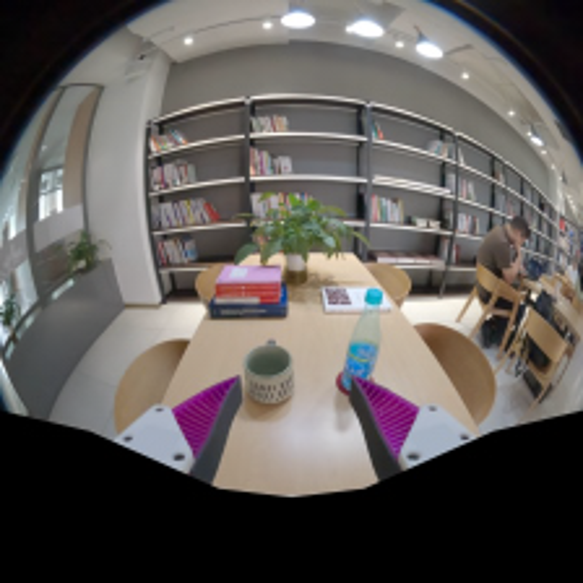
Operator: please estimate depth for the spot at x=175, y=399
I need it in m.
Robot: 0.42 m
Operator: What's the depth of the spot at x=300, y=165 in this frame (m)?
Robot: 2.05 m
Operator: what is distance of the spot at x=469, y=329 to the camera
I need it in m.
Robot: 1.77 m
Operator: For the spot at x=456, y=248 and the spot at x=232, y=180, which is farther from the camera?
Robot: the spot at x=456, y=248
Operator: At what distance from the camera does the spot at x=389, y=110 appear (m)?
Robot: 1.53 m
